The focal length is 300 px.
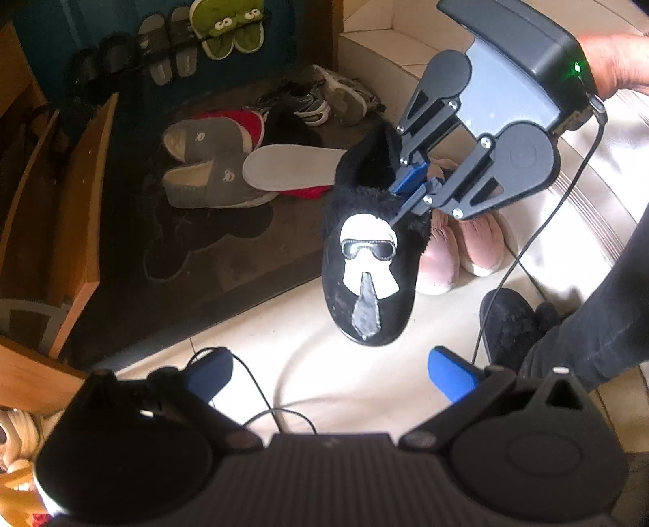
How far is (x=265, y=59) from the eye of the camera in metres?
0.838

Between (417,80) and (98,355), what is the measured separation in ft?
2.791

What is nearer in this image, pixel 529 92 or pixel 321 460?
pixel 321 460

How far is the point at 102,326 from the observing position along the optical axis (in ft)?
1.506

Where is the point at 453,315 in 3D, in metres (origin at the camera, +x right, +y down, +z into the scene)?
(0.203, 0.060, 0.475)

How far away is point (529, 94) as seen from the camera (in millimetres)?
127

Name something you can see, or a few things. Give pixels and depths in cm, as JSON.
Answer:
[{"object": "floor", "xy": [283, 336], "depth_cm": 46.0}, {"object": "shelf", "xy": [77, 211], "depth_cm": 32.5}, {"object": "dull dark mat", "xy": [162, 259], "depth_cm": 52.4}]

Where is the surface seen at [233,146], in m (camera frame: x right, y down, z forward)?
(-0.200, -0.271, 0.555)

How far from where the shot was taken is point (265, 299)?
1.601 feet

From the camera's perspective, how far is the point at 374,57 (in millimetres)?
606

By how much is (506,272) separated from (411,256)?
358mm

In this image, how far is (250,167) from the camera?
20.45 inches

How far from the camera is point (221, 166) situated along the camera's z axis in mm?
516

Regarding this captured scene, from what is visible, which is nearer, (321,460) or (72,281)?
(321,460)

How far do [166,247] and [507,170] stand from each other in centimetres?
57.6

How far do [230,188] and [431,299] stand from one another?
414mm

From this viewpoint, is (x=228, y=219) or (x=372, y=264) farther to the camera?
(x=228, y=219)

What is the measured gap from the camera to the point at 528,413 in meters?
0.061
